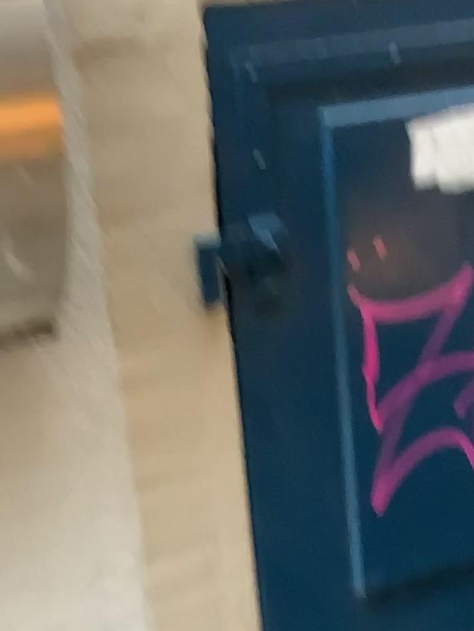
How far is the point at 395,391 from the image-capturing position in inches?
50.6

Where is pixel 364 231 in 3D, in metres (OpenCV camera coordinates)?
(0.12, -0.08, 1.24)

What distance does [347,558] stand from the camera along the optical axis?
1.29 metres

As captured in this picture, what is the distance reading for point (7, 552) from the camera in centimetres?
114

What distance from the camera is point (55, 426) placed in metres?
1.14

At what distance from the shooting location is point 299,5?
1194mm

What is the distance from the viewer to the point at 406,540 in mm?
1321

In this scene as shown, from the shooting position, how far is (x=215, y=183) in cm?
118

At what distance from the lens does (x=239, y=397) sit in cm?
122

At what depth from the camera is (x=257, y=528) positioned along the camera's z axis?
1248 millimetres

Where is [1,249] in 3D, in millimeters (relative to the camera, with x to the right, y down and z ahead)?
(-183, -51, 999)
